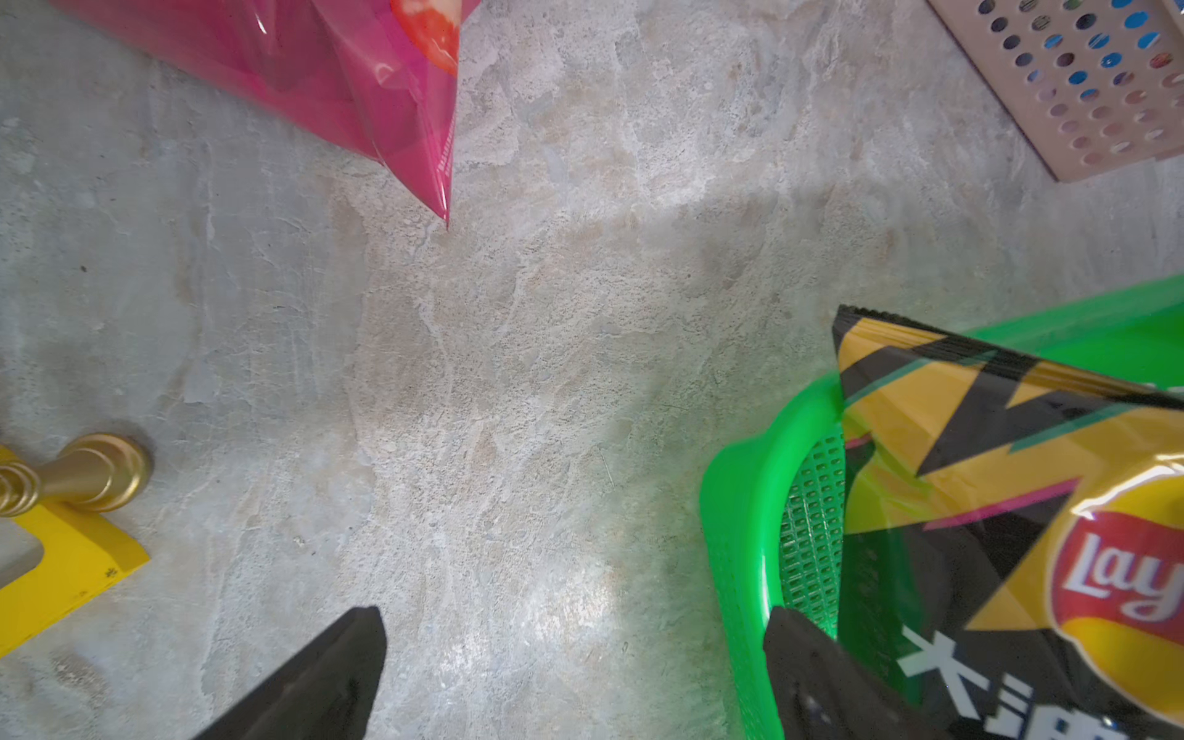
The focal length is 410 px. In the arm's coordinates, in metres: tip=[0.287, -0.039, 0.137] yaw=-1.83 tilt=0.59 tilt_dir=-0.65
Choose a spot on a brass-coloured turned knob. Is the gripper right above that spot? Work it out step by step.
Brass-coloured turned knob: pixel (96, 476)
Spot straight below the gripper: (518, 504)
Gap right in the image ≈ -0.166 m
Gap up in the image ≈ 0.021 m
Image right, in the arm's axes = (cos(yaw), sin(yaw)) = (cos(-1.83), sin(-1.83)) = (-0.256, -0.967)
Image up, in the arm's axes = (-sin(yaw), cos(yaw)) = (0.967, -0.256)
Move = gap right × image right + gap up × image up = -0.166 × (-0.256, -0.967) + 0.021 × (0.967, -0.256) = (0.063, 0.155) m
Target = tip + move = (0.287, -0.039) + (0.063, 0.155) = (0.350, 0.116) m
Length of the move = √(0.063² + 0.155²) = 0.167 m
Lined up (within 0.02 m)? 0.167 ≥ 0.02, so no
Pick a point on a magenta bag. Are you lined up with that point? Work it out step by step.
Magenta bag: pixel (351, 65)
Spot straight below the gripper: (518, 504)
Gap right in the image ≈ -0.062 m
Gap up in the image ≈ 0.146 m
Image right, in the arm's axes = (cos(yaw), sin(yaw)) = (cos(-1.83), sin(-1.83)) = (-0.256, -0.967)
Image up, in the arm's axes = (-sin(yaw), cos(yaw)) = (0.967, -0.256)
Move = gap right × image right + gap up × image up = -0.062 × (-0.256, -0.967) + 0.146 × (0.967, -0.256) = (0.157, 0.023) m
Target = tip + move = (0.287, -0.039) + (0.157, 0.023) = (0.444, -0.016) m
Length of the move = √(0.157² + 0.023²) = 0.159 m
Lined up (within 0.02 m)? 0.159 ≥ 0.02, so no
